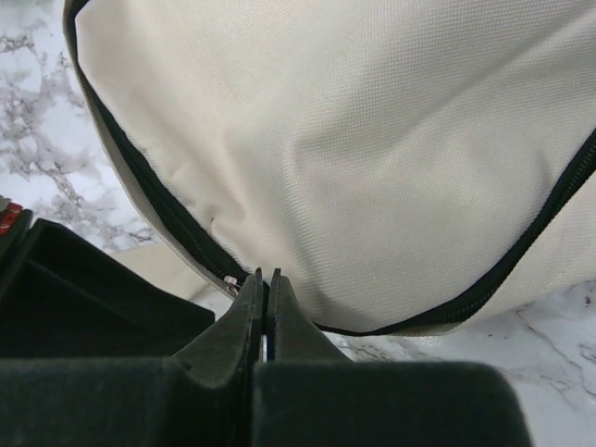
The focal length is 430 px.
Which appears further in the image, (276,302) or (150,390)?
(276,302)

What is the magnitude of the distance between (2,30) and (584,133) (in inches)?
25.36

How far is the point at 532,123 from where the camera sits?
0.15 m

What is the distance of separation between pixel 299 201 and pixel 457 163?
0.195ft

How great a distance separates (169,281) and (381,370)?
0.35 meters

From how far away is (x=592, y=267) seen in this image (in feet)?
0.51

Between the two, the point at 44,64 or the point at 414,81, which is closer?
the point at 414,81

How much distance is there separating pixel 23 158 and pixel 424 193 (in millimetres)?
510

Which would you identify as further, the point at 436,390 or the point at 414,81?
the point at 414,81

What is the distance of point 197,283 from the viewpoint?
1.137ft

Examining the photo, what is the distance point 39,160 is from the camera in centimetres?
48.0

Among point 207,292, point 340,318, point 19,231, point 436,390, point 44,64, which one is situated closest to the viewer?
point 436,390

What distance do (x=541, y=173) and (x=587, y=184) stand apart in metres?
0.01

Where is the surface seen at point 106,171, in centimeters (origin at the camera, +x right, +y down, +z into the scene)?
(-18.9, -5.1, 41.6)

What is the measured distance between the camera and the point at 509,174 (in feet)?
0.52

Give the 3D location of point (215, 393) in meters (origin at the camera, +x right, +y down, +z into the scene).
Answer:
(-0.008, 0.017, 0.043)

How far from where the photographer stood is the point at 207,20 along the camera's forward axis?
7.12 inches

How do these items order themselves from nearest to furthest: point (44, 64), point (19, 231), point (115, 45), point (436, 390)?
point (436, 390) → point (19, 231) → point (115, 45) → point (44, 64)

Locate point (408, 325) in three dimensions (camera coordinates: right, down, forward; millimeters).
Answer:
(45, 42, 175)

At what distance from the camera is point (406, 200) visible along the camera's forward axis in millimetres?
160

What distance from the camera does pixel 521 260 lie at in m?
0.16

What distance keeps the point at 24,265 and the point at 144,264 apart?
10.15 inches

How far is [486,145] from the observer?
0.16 m
